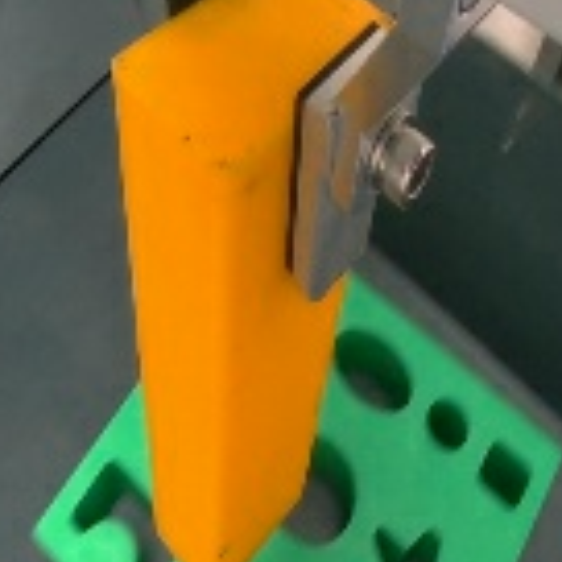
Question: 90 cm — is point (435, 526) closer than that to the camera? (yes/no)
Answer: yes

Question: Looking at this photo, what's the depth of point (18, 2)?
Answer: 53.1 cm

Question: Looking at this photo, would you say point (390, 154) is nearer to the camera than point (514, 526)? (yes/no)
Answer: yes

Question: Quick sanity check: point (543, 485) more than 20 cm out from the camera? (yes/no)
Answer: yes

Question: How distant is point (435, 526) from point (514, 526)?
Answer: 4.6 cm

